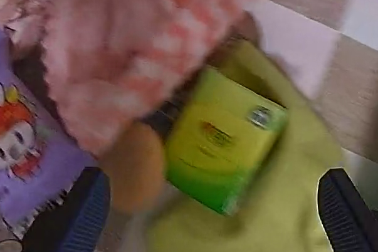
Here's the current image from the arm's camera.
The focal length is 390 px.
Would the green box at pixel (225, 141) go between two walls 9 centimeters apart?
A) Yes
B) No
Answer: A
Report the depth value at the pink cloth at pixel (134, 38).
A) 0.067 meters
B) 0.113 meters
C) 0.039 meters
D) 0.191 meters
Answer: D
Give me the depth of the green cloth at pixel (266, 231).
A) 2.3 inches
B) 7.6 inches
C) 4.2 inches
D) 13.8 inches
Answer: B
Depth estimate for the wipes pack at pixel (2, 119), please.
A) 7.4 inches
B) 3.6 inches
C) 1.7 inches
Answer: A
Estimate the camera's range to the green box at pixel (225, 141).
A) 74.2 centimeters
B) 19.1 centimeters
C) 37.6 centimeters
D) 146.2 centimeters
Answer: B
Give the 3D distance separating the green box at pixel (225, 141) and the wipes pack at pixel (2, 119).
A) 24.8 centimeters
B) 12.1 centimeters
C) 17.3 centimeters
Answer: B
